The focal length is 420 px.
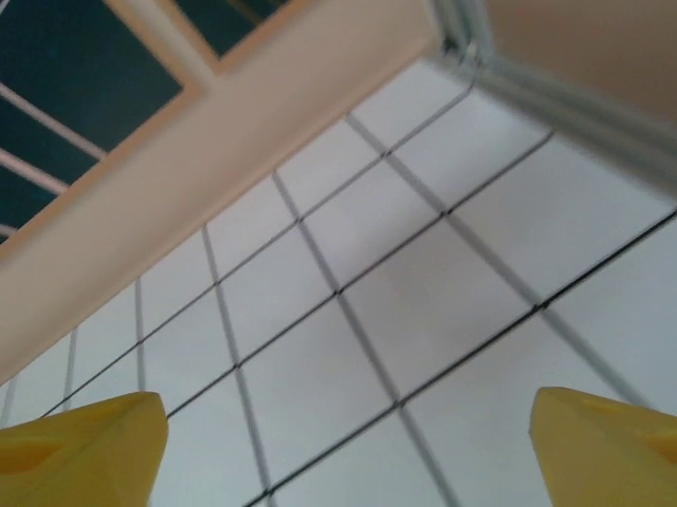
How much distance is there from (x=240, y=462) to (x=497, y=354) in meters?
0.183

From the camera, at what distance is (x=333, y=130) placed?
44.3cm

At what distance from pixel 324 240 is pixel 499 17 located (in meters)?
0.283

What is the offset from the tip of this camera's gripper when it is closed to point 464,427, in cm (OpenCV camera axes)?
(6.6, 5.7, 13.1)

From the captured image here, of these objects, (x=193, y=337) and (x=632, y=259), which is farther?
(x=193, y=337)

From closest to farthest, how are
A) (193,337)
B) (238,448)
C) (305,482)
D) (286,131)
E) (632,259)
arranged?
1. (632,259)
2. (305,482)
3. (238,448)
4. (193,337)
5. (286,131)

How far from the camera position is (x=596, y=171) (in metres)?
0.267

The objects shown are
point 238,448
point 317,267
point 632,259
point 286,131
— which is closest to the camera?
point 632,259

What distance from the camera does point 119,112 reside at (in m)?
0.398

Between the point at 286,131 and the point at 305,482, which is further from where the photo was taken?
the point at 286,131

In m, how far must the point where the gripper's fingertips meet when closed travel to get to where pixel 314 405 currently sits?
0.196

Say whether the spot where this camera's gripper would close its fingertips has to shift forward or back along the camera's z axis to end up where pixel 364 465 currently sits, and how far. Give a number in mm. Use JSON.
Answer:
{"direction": "forward", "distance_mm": 147}

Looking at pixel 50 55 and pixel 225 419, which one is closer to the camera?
pixel 225 419

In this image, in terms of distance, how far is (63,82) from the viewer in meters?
0.368

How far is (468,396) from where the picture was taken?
0.761 feet

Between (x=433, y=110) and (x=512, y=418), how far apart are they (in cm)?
27.4

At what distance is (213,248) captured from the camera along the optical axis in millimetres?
435

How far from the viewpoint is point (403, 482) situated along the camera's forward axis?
8.83 inches

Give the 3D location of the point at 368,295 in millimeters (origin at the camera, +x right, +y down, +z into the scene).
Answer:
(22, 27, 304)

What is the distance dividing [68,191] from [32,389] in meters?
0.230

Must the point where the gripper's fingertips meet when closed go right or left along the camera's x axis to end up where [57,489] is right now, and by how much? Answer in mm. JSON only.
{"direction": "left", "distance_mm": 43}

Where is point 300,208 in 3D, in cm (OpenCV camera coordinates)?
(-3.5, -4.7, 39.9)

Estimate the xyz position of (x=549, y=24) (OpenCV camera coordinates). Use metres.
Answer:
(0.177, -0.195, 0.346)

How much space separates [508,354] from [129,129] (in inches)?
15.51

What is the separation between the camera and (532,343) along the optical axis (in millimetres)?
230

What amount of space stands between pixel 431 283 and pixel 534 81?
204mm

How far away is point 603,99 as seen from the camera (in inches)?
11.91
